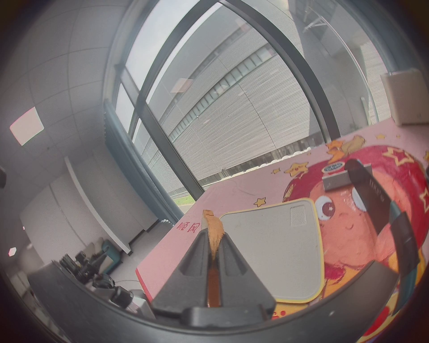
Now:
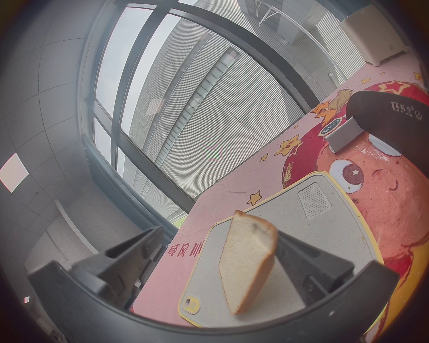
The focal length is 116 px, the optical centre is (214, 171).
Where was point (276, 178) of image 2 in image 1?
[279, 192]
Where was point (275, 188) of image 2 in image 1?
[276, 199]
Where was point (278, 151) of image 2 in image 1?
[288, 170]
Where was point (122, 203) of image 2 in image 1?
[128, 169]
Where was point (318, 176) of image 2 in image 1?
[307, 202]
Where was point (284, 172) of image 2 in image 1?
[287, 189]
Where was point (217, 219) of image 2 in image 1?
[226, 209]
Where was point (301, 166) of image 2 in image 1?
[299, 189]
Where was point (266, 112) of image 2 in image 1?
[287, 119]
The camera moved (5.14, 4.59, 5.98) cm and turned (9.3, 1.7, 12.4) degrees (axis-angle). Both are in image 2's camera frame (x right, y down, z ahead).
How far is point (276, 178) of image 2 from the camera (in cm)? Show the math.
Match in image 1: (279, 192)
Lens distortion: too large to triangulate
Estimated depth ≈ 21.7 cm
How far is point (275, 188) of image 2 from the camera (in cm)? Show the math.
Match in image 1: (276, 199)
Lens distortion: too large to triangulate
Estimated depth ≈ 19.8 cm
